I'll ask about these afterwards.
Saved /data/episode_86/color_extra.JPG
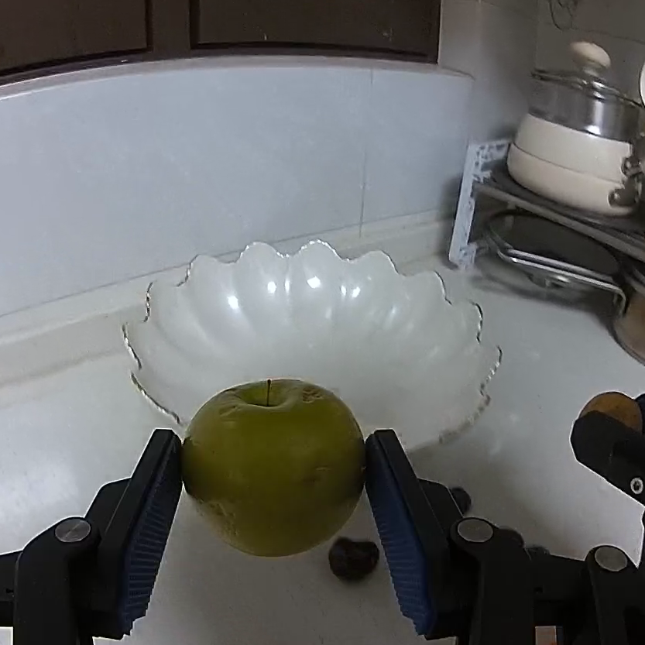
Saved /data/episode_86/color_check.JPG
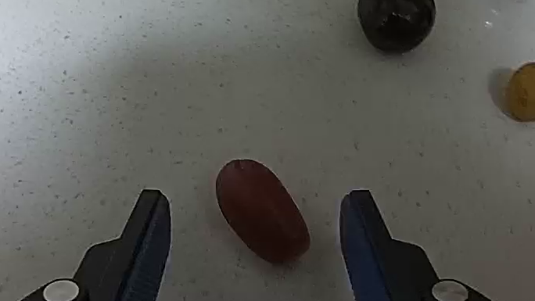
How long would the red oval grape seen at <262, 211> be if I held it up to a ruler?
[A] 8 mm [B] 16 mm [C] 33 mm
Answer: C
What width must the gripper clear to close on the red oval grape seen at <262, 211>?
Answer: 19 mm
